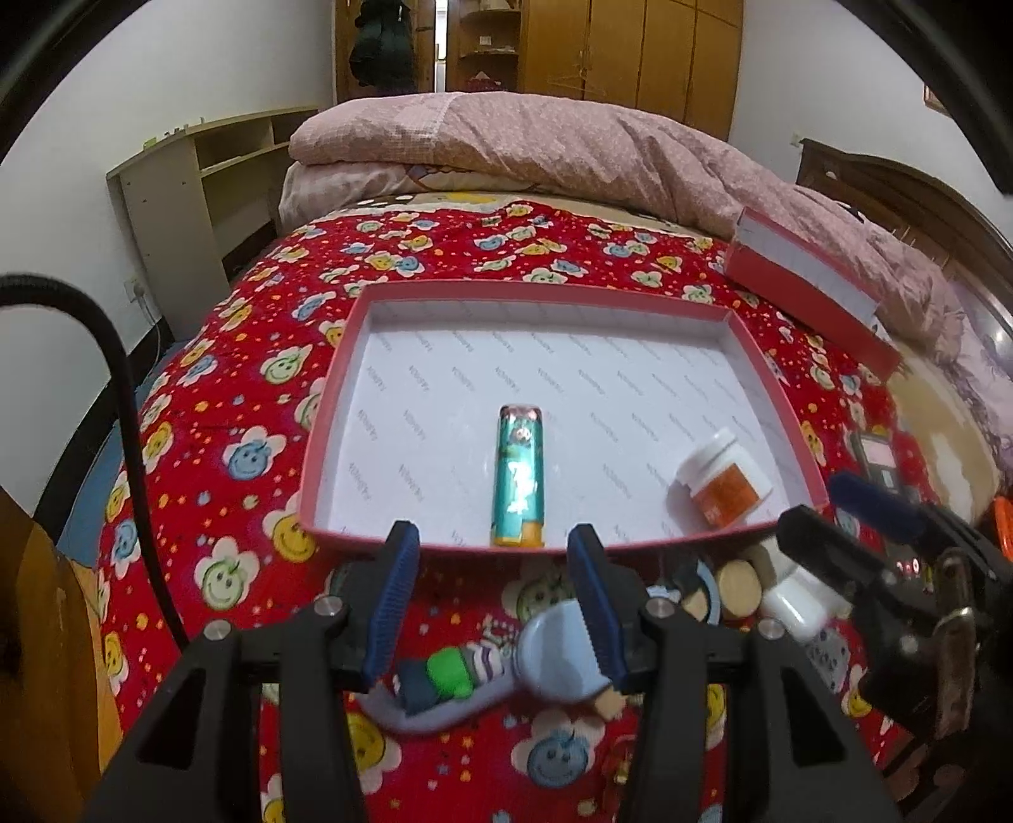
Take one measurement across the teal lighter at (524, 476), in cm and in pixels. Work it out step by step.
True size ≈ 2.3 cm
Endpoints: (495, 476), (542, 477)
Apparent size = sqrt((542 - 495)^2 + (477 - 476)^2) = 47 px
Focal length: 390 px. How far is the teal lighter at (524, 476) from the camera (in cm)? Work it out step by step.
Depth = focal length * true size / apparent size = 390 * 2.3 / 47 = 19.1 cm
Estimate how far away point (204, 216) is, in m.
0.804
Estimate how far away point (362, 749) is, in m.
0.119
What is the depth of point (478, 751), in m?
0.123
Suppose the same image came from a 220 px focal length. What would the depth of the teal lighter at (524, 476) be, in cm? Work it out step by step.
Depth = focal length * true size / apparent size = 220 * 2.3 / 47 = 10.8 cm
